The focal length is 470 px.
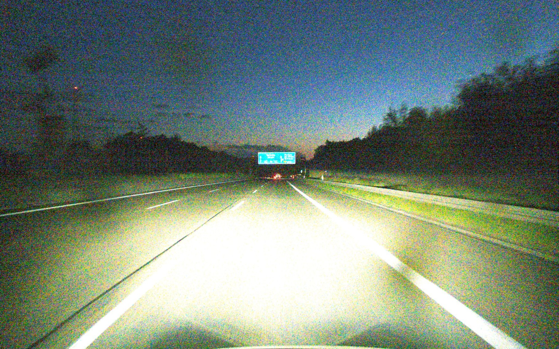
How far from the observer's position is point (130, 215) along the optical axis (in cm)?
1596

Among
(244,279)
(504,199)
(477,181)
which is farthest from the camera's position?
(477,181)

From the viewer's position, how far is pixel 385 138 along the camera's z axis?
119 ft

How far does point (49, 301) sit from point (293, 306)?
9.20 ft

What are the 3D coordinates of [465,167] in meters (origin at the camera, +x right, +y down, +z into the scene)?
(8.11, -0.17, 20.96)

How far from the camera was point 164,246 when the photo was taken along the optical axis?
31.6ft

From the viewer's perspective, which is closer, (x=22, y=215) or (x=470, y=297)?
(x=470, y=297)

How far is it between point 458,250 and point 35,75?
916 inches

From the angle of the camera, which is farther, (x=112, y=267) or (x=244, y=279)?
(x=112, y=267)

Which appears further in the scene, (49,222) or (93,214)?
(93,214)

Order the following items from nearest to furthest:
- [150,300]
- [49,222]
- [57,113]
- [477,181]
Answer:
[150,300]
[49,222]
[477,181]
[57,113]

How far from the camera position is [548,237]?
9494 millimetres

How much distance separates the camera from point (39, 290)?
6.01 meters

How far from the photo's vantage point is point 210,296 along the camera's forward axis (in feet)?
19.1

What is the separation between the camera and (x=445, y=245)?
10.4 metres

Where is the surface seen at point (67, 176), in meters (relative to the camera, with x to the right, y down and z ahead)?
(-11.17, 0.22, 24.26)

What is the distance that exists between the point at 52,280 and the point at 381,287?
15.0 feet

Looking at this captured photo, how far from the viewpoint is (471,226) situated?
13019 mm

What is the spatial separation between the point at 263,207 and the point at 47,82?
12.7m

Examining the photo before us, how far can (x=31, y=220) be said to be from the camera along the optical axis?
548 inches

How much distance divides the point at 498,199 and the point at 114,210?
1363 centimetres

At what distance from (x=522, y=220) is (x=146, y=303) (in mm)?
9404

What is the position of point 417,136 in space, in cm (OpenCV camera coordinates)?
(799, -200, 2819)
